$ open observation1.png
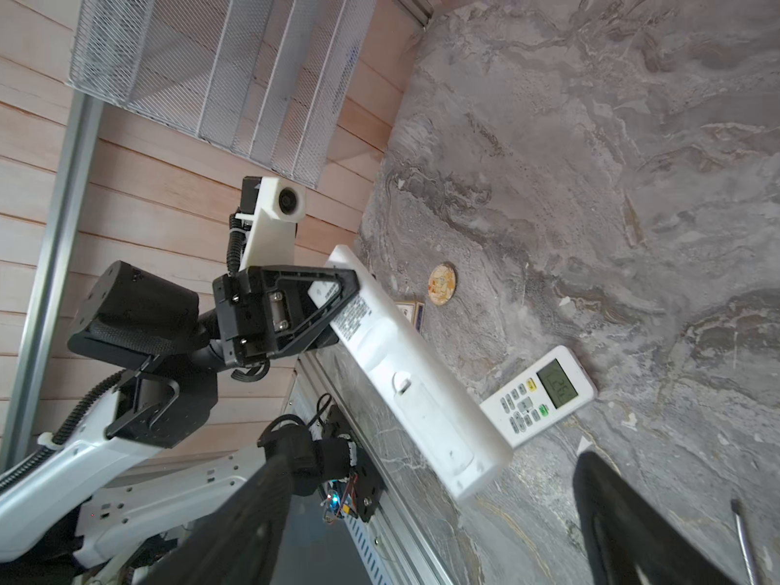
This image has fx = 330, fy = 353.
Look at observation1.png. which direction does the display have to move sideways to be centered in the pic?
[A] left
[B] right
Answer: [A]
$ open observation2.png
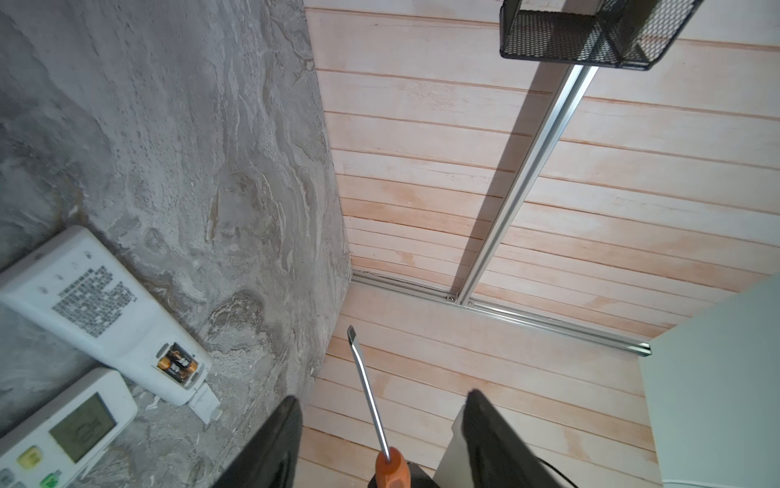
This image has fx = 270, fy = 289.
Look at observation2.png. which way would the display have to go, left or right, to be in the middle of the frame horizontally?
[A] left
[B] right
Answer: [B]
